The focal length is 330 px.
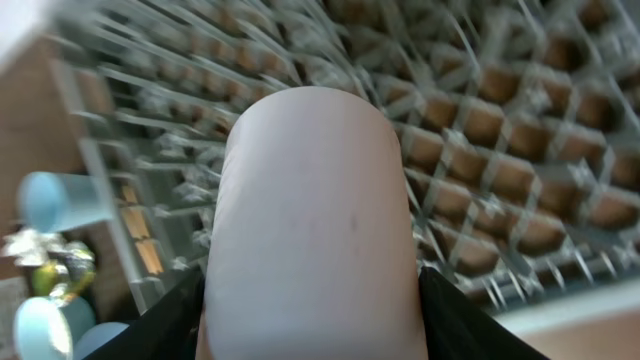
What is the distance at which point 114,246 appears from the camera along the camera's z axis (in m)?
0.459

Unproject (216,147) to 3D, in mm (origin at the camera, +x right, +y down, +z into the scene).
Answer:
(-117, -36, 379)

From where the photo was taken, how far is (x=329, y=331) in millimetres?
66

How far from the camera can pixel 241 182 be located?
0.089m

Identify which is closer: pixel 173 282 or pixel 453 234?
pixel 453 234

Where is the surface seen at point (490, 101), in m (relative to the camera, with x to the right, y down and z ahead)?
(0.150, -0.067, 0.280)

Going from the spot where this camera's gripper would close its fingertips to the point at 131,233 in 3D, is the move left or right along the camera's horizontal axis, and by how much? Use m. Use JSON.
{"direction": "left", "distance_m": 0.190}

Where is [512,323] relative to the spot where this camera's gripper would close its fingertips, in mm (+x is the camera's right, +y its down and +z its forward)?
(159, 83, 166)

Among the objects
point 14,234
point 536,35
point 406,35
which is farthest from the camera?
point 14,234

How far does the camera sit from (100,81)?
14.92 inches

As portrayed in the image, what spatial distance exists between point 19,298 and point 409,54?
2.208 ft

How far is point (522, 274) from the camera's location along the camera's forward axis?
0.883ft

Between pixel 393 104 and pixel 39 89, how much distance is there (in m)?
0.559

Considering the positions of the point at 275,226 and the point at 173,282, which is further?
the point at 173,282

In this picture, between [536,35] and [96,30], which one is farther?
[96,30]

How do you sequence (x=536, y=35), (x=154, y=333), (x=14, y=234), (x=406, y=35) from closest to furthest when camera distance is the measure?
(x=154, y=333) → (x=536, y=35) → (x=406, y=35) → (x=14, y=234)

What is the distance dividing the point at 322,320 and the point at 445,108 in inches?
10.65

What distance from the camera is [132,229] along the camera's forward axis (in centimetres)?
33.4

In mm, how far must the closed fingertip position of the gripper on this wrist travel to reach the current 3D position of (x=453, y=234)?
238

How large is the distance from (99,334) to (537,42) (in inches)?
22.82

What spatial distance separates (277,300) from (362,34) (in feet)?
0.987

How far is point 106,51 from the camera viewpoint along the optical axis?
40.2cm

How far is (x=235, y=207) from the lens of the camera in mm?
87

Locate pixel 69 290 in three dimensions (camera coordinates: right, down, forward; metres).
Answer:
(-0.335, 0.152, 0.435)

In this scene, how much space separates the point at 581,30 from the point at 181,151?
41.1 cm

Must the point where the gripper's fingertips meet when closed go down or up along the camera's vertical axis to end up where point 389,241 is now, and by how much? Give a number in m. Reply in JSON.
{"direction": "up", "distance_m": 0.019}

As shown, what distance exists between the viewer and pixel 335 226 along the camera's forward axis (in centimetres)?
7.7
